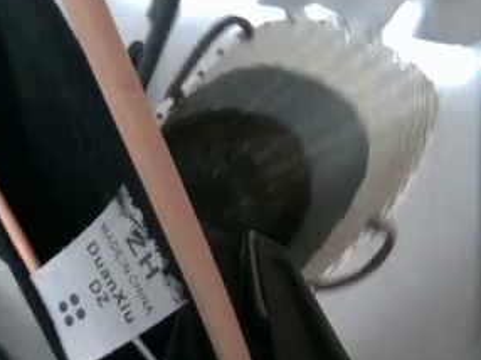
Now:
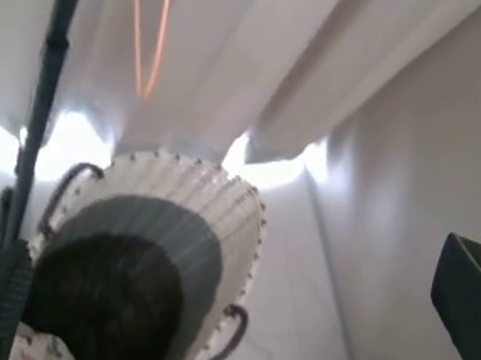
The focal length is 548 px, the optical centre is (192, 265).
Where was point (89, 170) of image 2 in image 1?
[238, 27]
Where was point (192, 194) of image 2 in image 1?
[350, 75]
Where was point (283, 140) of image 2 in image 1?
[465, 24]
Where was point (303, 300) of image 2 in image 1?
[442, 220]
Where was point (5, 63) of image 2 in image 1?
out of view
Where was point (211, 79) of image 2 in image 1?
out of view
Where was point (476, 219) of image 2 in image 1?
out of view
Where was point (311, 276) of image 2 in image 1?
[458, 195]
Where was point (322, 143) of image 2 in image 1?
out of view
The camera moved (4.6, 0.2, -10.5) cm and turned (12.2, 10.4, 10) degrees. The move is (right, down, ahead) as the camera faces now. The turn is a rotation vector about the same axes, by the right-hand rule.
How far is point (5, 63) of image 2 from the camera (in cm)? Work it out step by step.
Same point in image 1: out of view, so can't triangulate
Depth ≈ 107.7 cm
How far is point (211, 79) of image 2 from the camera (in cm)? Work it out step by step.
Same point in image 1: out of view, so can't triangulate
Depth ≈ 119.6 cm
